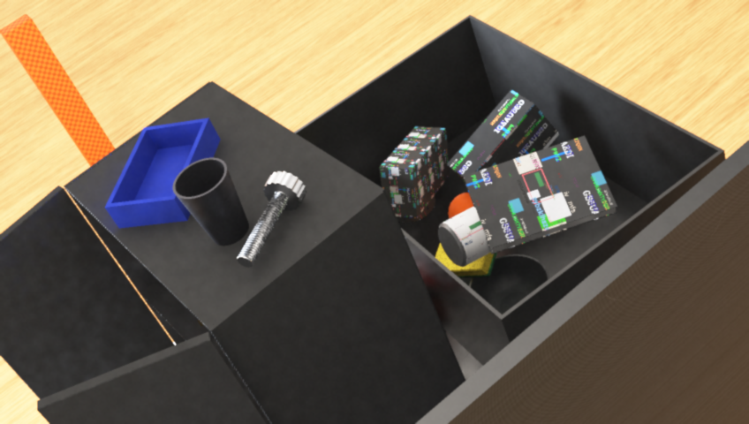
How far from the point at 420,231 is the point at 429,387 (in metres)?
0.454

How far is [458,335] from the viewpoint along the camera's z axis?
1.588m

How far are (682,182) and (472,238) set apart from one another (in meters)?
0.313

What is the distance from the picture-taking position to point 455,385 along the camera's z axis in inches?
57.03

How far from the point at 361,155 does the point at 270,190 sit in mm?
658

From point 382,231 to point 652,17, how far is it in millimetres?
2510

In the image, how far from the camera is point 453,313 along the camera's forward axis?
5.029 ft

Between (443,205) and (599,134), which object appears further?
(443,205)

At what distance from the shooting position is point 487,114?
198.9cm

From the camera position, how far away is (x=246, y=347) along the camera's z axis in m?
1.179

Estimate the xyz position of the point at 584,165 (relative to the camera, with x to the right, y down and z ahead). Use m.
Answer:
(0.315, -0.070, 1.550)

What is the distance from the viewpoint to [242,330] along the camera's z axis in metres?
1.165

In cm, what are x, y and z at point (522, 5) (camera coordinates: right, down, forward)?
(53.9, -75.1, 375.9)

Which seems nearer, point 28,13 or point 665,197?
point 665,197

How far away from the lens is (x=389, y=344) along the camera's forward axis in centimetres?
132.8

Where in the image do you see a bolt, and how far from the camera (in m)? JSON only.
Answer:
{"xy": [279, 200], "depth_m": 1.212}

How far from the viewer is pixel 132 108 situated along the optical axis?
4.111 meters

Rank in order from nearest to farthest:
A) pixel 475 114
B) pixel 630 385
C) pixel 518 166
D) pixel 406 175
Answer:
pixel 630 385 → pixel 518 166 → pixel 406 175 → pixel 475 114

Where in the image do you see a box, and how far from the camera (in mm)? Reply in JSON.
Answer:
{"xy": [504, 136], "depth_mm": 1674}
